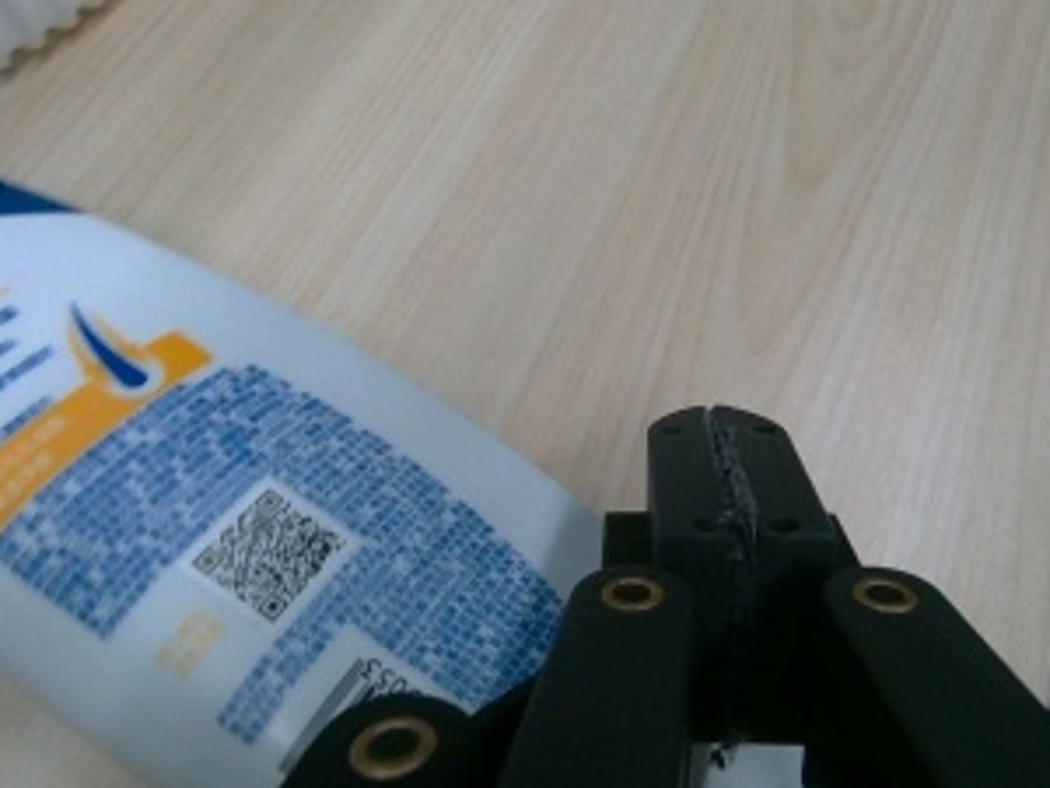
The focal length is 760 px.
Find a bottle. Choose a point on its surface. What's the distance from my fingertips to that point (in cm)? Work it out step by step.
Where the fingertips would meet: at (713, 464), depth ≈ 11.2 cm
Bottle: at (162, 509), depth ≈ 11.1 cm
Forward = object depth - fingertip depth = 11.1 - 11.2 = -0.1 cm
Right of the fingertips ≈ -8.1 cm
Down from the fingertips ≈ 0.7 cm
Distance = √(forward² + right² + down²) = √((-0.1)² + (-8.1)² + 0.7²) = 8.1 cm
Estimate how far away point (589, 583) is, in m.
0.073
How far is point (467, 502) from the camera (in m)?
0.122
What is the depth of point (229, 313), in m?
0.130
